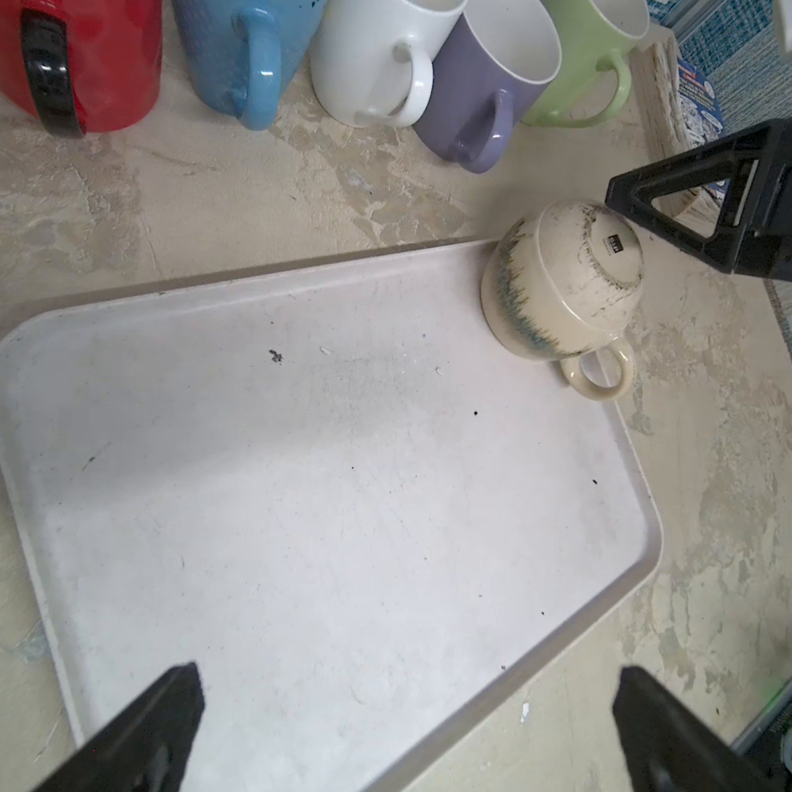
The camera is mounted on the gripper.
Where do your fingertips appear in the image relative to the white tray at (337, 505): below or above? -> Below.
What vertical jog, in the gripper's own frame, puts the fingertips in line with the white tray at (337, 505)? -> 8.5 cm down.
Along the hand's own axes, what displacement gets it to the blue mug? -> 7.6 cm to the left, then 13.3 cm up, then 20.8 cm forward.
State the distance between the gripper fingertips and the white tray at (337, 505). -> 17.2 cm.
